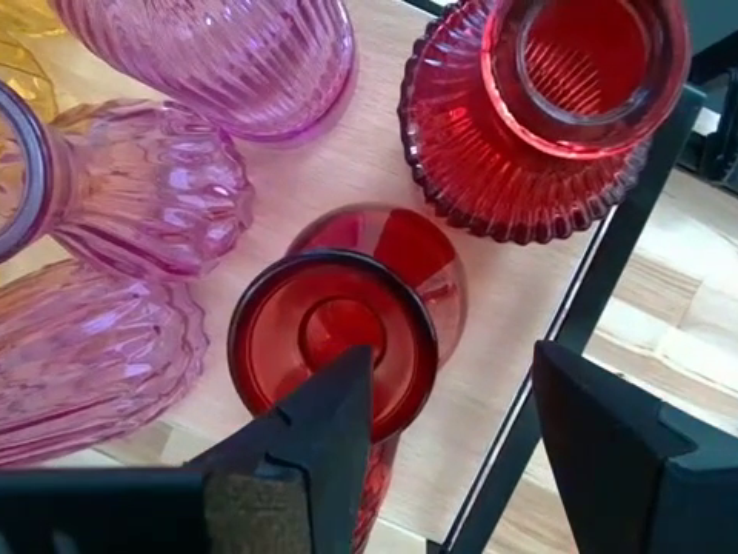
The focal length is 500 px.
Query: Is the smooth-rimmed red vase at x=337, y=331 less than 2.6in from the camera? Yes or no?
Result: no
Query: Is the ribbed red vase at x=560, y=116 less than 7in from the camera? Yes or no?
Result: yes
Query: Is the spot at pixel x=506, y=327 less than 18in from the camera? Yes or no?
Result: yes
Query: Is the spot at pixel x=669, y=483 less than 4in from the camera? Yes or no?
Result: yes
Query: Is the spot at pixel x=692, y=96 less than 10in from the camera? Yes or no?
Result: yes
